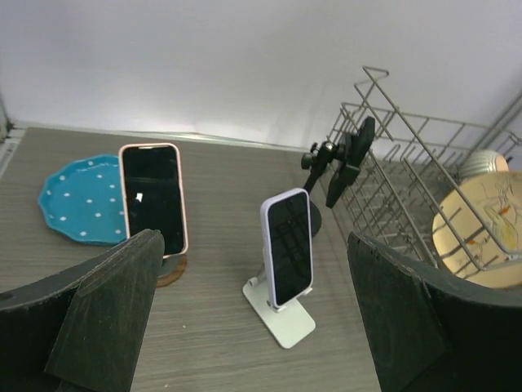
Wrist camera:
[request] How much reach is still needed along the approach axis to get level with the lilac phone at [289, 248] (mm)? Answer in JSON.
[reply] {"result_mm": 131}
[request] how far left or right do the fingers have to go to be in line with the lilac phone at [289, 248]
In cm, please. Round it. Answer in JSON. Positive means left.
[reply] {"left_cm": -4}
